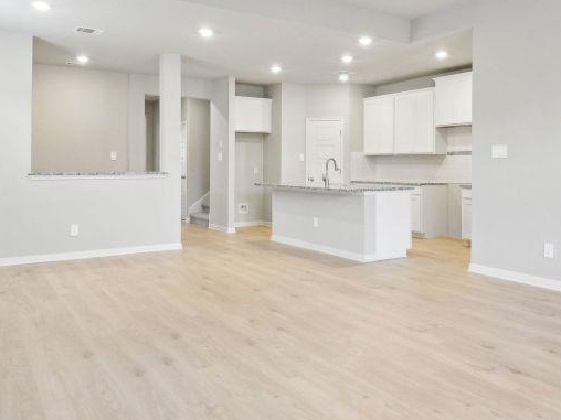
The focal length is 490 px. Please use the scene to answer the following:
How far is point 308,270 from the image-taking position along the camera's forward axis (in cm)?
532

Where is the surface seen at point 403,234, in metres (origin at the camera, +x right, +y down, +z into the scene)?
(1.52, 0.29, 6.08)

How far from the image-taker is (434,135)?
7.77m

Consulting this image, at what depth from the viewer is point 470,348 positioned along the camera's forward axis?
3057mm

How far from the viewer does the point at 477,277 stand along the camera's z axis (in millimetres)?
5012

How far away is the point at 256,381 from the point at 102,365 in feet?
2.99

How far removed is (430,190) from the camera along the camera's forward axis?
25.6 ft

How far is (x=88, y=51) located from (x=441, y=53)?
471 centimetres

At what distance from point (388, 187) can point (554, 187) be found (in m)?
1.93

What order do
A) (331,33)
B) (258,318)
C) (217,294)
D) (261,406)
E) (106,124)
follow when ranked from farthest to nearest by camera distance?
1. (106,124)
2. (331,33)
3. (217,294)
4. (258,318)
5. (261,406)

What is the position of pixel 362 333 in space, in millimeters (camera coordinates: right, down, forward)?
(554, 817, 3363)

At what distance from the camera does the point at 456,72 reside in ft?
24.6

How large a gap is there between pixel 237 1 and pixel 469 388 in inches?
153

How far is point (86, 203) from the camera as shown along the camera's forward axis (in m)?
6.06

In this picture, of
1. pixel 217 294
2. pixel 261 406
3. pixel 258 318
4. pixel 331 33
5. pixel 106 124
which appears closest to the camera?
pixel 261 406

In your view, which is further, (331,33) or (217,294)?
(331,33)

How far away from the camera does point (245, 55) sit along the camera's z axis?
6691 mm

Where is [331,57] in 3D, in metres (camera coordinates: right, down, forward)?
(0.73, -2.15, 6.78)

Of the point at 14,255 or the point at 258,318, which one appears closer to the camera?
the point at 258,318

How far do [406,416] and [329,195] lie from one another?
13.3 ft

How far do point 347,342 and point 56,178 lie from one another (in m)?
4.21

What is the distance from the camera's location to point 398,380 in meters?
2.63
